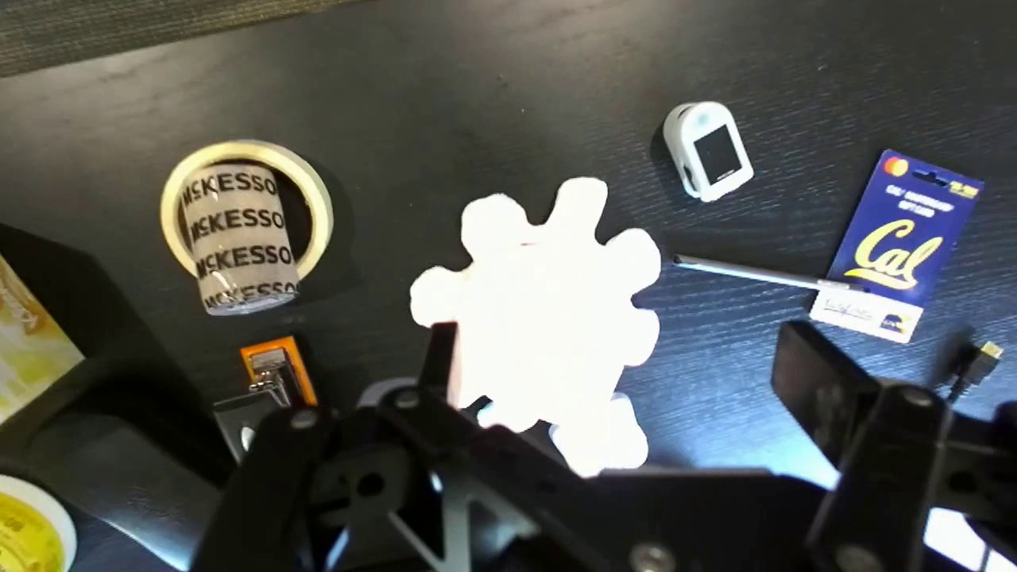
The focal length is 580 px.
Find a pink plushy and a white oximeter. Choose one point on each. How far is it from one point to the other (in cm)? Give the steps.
Pink plushy: pixel (548, 318), depth ≈ 39.9 cm
White oximeter: pixel (709, 151), depth ≈ 36.7 cm
Offset in the image plane ≈ 14.6 cm
Depth offset = 39.9 − 36.7 = 3.2 cm
Total distance = √(offset in the image plane² + depth offset²) = √(14.6² + 3.2²) = 14.9 cm
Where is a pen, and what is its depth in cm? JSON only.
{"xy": [751, 273], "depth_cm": 42.8}
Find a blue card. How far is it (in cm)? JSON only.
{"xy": [902, 231], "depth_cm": 44.1}
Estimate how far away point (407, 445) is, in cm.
10.6
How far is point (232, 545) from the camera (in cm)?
8.0
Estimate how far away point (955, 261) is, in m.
0.459
